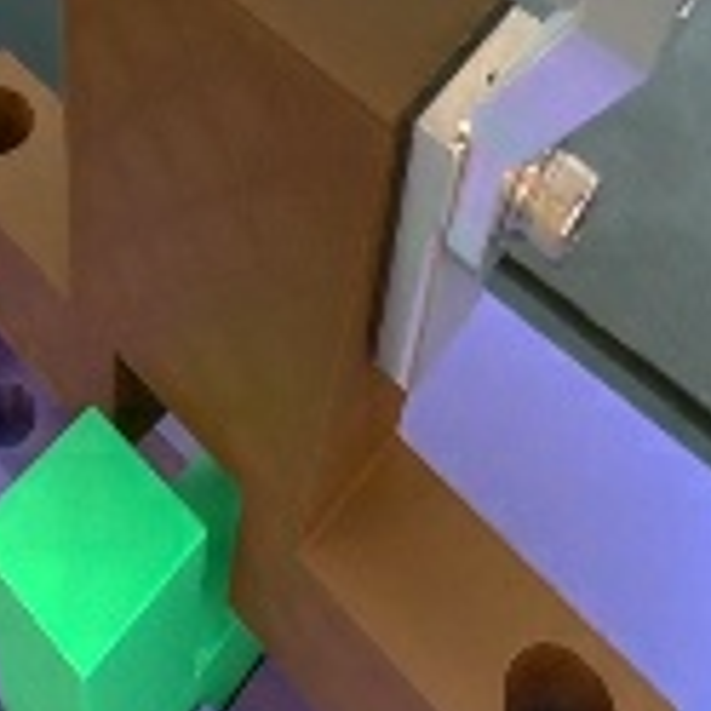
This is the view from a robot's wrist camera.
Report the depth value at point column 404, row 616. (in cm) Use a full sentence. In camera coordinates, point column 404, row 616 has a depth of 15.2cm.
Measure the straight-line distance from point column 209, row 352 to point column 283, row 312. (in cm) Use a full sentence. The estimated distance from point column 283, row 312 to point column 209, row 352 is 2.2cm.
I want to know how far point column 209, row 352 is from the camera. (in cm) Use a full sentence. Point column 209, row 352 sits 14.6cm from the camera.
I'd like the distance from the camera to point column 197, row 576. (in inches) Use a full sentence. The camera is separated from point column 197, row 576 by 6.3in.
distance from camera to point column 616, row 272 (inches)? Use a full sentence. The depth of point column 616, row 272 is 13.8in.
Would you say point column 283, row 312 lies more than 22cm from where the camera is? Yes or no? no
